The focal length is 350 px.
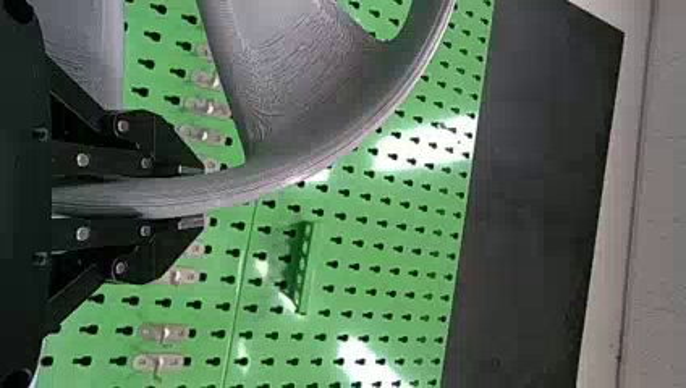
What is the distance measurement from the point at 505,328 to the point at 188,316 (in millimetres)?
850

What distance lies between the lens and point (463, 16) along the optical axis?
85.0cm

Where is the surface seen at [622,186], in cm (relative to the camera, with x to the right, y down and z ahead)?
(99.8, -3.8, 124.3)

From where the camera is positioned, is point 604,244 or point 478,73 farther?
point 604,244

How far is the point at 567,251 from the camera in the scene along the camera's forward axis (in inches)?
42.87

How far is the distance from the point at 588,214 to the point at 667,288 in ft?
1.240

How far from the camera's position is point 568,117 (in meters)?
1.083

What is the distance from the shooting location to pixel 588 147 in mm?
1116

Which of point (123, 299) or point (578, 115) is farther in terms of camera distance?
point (578, 115)

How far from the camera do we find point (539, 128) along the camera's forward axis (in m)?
1.036

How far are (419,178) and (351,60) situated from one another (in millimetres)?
667

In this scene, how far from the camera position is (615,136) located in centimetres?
122.8

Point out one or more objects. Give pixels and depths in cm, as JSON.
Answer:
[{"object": "wheel", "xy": [283, 173], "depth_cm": 12.7}]

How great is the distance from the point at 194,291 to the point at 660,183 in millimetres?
1516

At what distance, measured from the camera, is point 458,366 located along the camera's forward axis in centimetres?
93.5

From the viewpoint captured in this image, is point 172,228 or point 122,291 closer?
point 172,228

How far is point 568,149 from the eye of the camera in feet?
3.554

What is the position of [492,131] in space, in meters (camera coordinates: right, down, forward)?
(0.412, -0.183, 0.969)
